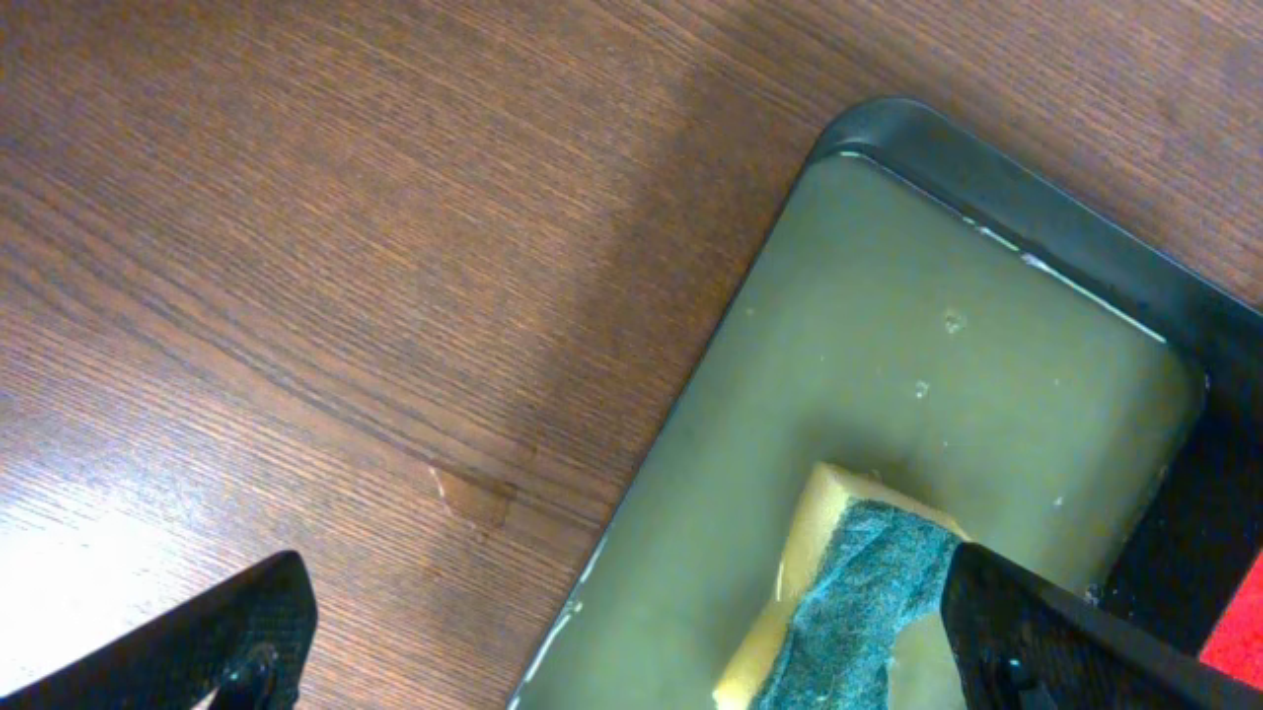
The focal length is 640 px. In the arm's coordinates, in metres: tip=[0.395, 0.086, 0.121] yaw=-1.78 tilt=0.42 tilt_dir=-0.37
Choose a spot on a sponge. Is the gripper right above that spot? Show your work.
Sponge: pixel (871, 545)
Going straight down, the gripper lands at: (606, 437)
Offset right in the picture: about 0.084 m
Offset up in the picture: about -0.030 m
Picture right, in the arm's axes = (cos(yaw), sin(yaw)) = (cos(-1.78), sin(-1.78)) = (-0.208, -0.978)
Picture up, in the arm's axes = (-sin(yaw), cos(yaw)) = (0.978, -0.208)
Move = offset right * picture right + offset up * picture up = 0.084 * (-0.208, -0.978) + (-0.030) * (0.978, -0.208) = (-0.047, -0.076) m
New position = tip + move = (0.395, 0.086) + (-0.047, -0.076) = (0.348, 0.010) m
Length of the move = sqrt((-0.047)^2 + (-0.076)^2) = 0.089 m
Lined up (within 0.02 m)? 0.089 >= 0.02, so no
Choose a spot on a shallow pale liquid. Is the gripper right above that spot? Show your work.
Shallow pale liquid: pixel (914, 363)
Going straight down, the gripper lands at: (606, 437)
Offset right in the picture: about 0.110 m
Offset up in the picture: about 0.026 m
Picture right, in the arm's axes = (cos(yaw), sin(yaw)) = (cos(-1.78), sin(-1.78)) = (-0.208, -0.978)
Picture up, in the arm's axes = (-sin(yaw), cos(yaw)) = (0.978, -0.208)
Move = offset right * picture right + offset up * picture up = 0.110 * (-0.208, -0.978) + 0.026 * (0.978, -0.208) = (0.003, -0.113) m
New position = tip + move = (0.395, 0.086) + (0.003, -0.113) = (0.398, -0.027) m
Length of the move = sqrt(0.003^2 + (-0.113)^2) = 0.113 m
Lined up (within 0.02 m)? 0.113 >= 0.02, so no
